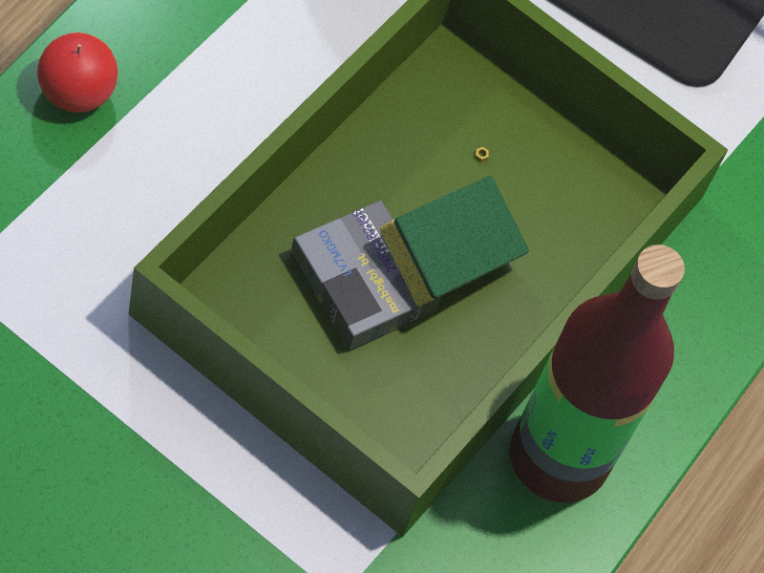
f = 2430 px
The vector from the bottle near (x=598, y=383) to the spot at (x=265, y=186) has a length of 0.35 m.
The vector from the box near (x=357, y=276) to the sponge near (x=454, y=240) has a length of 0.08 m.
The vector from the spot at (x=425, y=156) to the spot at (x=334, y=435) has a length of 0.29 m.
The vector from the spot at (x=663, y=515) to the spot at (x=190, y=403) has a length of 1.01 m.
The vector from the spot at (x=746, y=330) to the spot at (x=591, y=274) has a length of 0.13 m.
